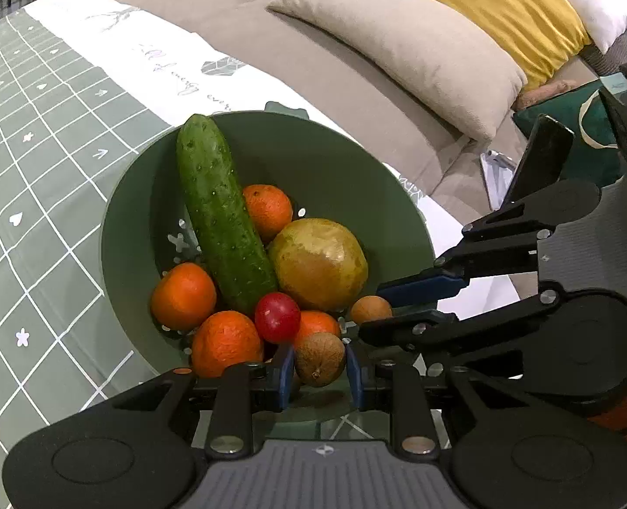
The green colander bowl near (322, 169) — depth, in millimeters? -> Around 242 millimeters
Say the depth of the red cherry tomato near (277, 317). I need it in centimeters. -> Around 17.6 centimeters
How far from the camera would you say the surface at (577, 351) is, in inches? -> Around 3.1 inches
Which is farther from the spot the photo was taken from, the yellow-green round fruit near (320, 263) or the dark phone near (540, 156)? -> The dark phone
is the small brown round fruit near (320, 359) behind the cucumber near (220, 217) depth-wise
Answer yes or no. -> No
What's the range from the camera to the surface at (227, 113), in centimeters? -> Around 19.8 centimeters
